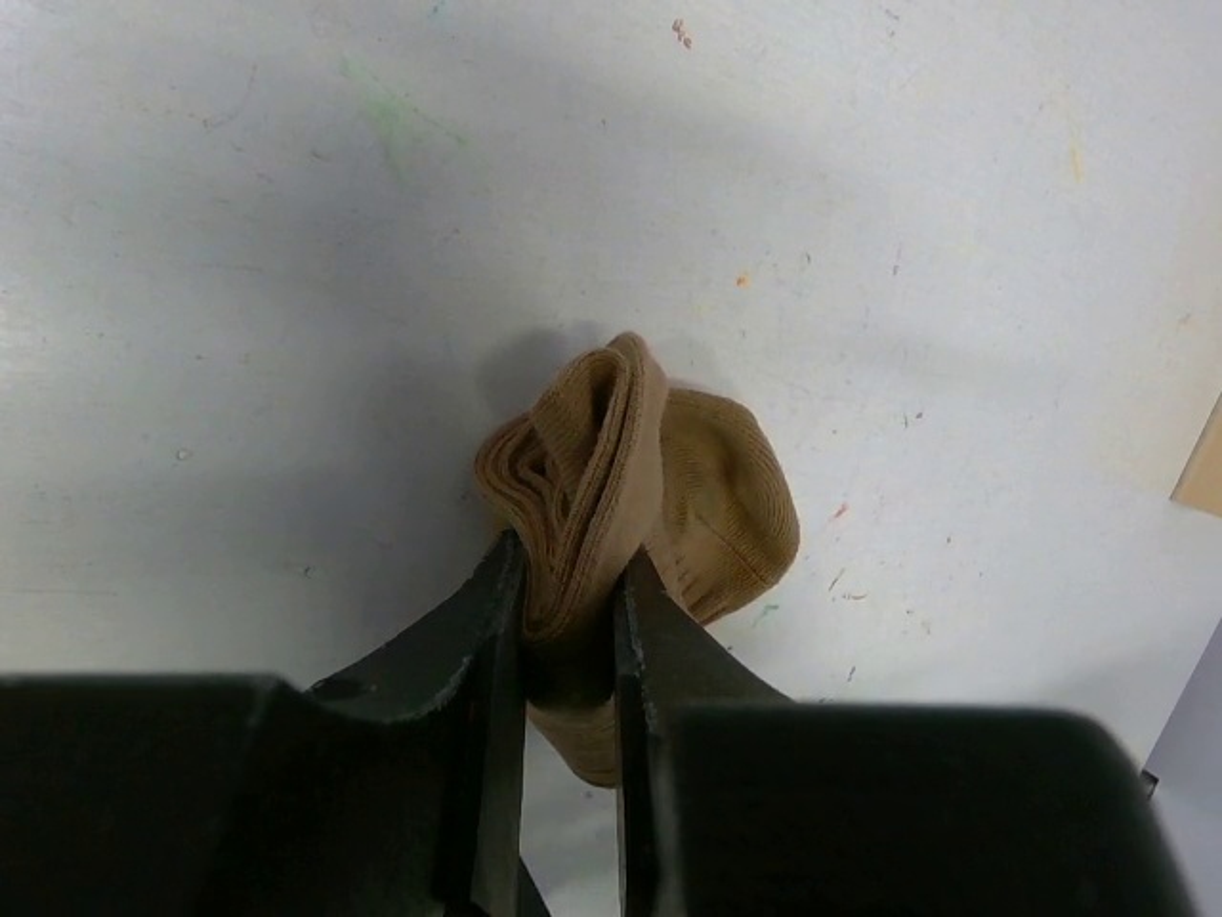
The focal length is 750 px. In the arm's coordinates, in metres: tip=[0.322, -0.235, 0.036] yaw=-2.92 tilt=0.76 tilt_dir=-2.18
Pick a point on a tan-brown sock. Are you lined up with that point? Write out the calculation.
Tan-brown sock: at (617, 467)
Spot straight below the gripper: (515, 503)
Error right in the image ≈ 0.001 m
Error up in the image ≈ 0.022 m
Image right, in the arm's axes = (cos(yaw), sin(yaw)) = (cos(-2.92), sin(-2.92)) = (-0.976, -0.220)
Image up, in the arm's axes = (-sin(yaw), cos(yaw)) = (0.220, -0.976)
Move = error right * image right + error up * image up = 0.001 * (-0.976, -0.220) + 0.022 * (0.220, -0.976) = (0.004, -0.022) m
New position = tip + move = (0.322, -0.235) + (0.004, -0.022) = (0.326, -0.257) m
Distance to move = sqrt(0.004^2 + (-0.022)^2) = 0.022 m
Lined up (within 0.02 m)? 0.022 >= 0.02, so no
